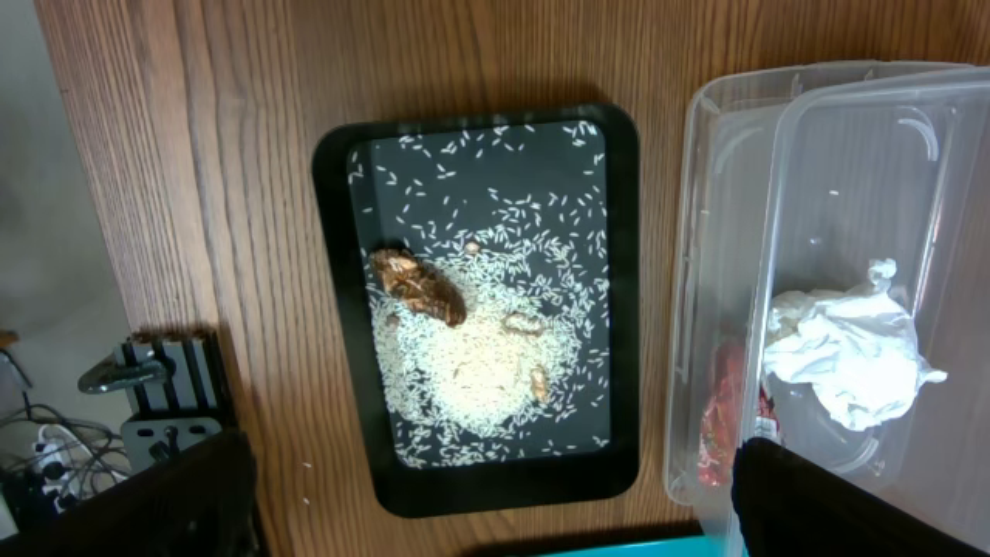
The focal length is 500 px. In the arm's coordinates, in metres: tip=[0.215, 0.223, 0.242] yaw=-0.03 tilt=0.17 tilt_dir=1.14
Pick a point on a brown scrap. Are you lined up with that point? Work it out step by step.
Brown scrap: pixel (413, 283)
Going straight down, the gripper lands at: (470, 220)
Offset right in the picture ≈ -0.037 m
Offset up in the picture ≈ -0.039 m
Picture right, in the arm's axes = (cos(yaw), sin(yaw)) = (cos(-0.03), sin(-0.03)) = (1.000, -0.030)
Picture up, in the arm's axes = (-sin(yaw), cos(yaw)) = (0.030, 1.000)
Move = offset right × picture right + offset up × picture up = -0.037 × (1.000, -0.030) + (-0.039) × (0.030, 1.000) = (-0.038, -0.038) m
Target = tip + move = (0.215, 0.223) + (-0.038, -0.038) = (0.177, 0.185) m
Distance to move = √((-0.038)² + (-0.038)²) = 0.054 m
Lined up (within 0.02 m)? 0.054 ≥ 0.02, so no
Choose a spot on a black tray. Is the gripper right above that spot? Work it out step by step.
Black tray: pixel (585, 474)
Going straight down, the gripper lands at: (470, 220)
Offset right in the picture ≈ 0.089 m
Offset up in the picture ≈ -0.199 m
Picture right, in the arm's axes = (cos(yaw), sin(yaw)) = (cos(-0.03), sin(-0.03)) = (1.000, -0.030)
Picture up, in the arm's axes = (-sin(yaw), cos(yaw)) = (0.030, 1.000)
Move = offset right × picture right + offset up × picture up = 0.089 × (1.000, -0.030) + (-0.199) × (0.030, 1.000) = (0.083, -0.202) m
Target = tip + move = (0.215, 0.223) + (0.083, -0.202) = (0.298, 0.021) m
Distance to move = √(0.083² + (-0.202)²) = 0.218 m
Lined up (within 0.02 m)? 0.218 ≥ 0.02, so no
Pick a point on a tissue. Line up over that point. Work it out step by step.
Tissue: pixel (840, 333)
Going straight down, the gripper lands at: (470, 220)
Offset right in the picture ≈ 0.228 m
Offset up in the picture ≈ -0.060 m
Picture right, in the arm's axes = (cos(yaw), sin(yaw)) = (cos(-0.03), sin(-0.03)) = (1.000, -0.030)
Picture up, in the arm's axes = (-sin(yaw), cos(yaw)) = (0.030, 1.000)
Move = offset right × picture right + offset up × picture up = 0.228 × (1.000, -0.030) + (-0.060) × (0.030, 1.000) = (0.226, -0.067) m
Target = tip + move = (0.215, 0.223) + (0.226, -0.067) = (0.441, 0.156) m
Distance to move = √(0.226² + (-0.067)²) = 0.236 m
Already lined up (within 0.02 m)? 0.236 ≥ 0.02, so no
